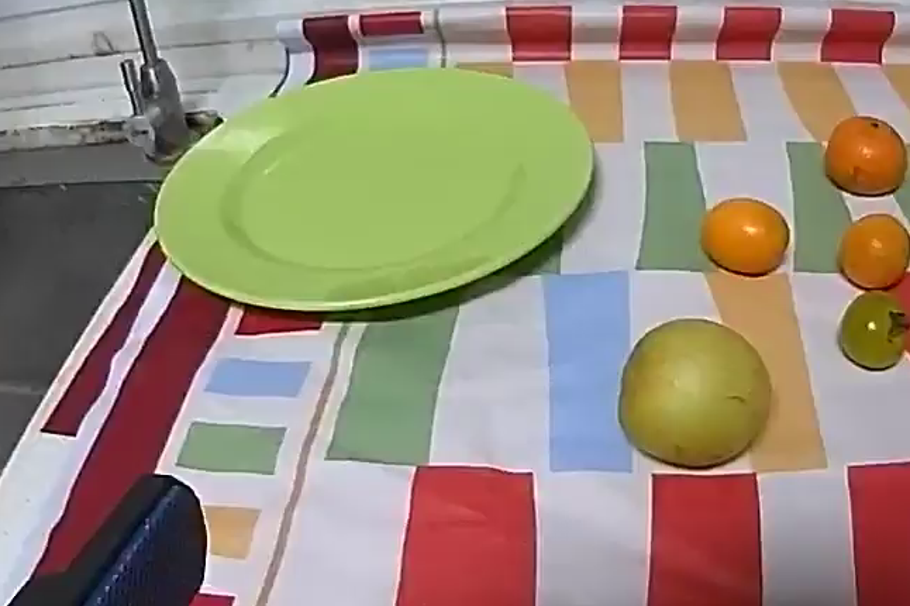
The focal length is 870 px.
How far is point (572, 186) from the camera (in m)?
0.402
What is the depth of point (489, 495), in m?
0.280
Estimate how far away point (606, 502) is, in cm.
27.6
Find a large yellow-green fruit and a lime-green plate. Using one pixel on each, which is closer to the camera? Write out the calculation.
Large yellow-green fruit: pixel (693, 388), depth ≈ 26.8 cm
Lime-green plate: pixel (364, 190), depth ≈ 43.1 cm
Comparison: 26.8 < 43.1
Answer: large yellow-green fruit
